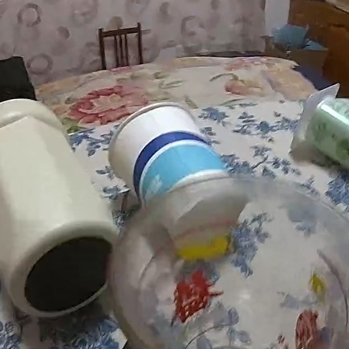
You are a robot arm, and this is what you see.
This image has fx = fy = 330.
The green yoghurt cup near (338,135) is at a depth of 249 millimeters.
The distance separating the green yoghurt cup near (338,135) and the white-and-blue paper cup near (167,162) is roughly 152 millimeters.
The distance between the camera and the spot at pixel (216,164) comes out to 194 millimeters.
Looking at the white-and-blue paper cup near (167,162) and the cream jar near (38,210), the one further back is the white-and-blue paper cup.
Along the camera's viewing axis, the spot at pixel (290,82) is 1099 millimeters out.
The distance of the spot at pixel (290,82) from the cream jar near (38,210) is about 1116 millimeters.
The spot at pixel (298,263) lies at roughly 91 millimeters from the camera.
